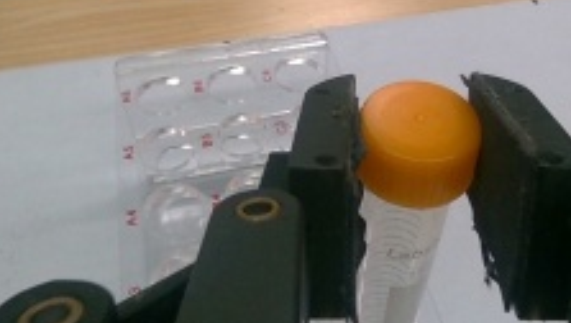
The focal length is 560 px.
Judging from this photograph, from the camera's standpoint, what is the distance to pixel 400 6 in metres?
0.364

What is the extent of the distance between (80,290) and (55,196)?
0.207 metres

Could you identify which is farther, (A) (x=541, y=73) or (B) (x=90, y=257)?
(A) (x=541, y=73)

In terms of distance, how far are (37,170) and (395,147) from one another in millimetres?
217

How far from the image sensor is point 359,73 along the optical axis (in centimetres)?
29.9

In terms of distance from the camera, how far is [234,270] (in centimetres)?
6.3

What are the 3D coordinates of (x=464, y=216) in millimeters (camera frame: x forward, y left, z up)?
(243, -80, -25)

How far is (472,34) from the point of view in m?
0.317

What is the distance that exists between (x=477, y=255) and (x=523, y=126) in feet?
0.527

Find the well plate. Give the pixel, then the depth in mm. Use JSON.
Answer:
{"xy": [198, 116], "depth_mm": 189}

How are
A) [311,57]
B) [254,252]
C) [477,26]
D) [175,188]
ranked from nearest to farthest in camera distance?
[254,252]
[175,188]
[311,57]
[477,26]

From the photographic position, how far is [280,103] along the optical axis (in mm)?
192

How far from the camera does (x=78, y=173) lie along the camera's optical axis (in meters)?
0.265

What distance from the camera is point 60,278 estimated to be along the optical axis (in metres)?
0.233

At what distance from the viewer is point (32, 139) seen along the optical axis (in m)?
0.278

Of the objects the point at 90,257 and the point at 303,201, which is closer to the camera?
the point at 303,201

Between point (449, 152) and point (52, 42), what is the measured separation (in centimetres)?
31.7

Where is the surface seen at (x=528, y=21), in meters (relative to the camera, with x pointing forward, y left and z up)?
(0.324, -0.151, 0.086)
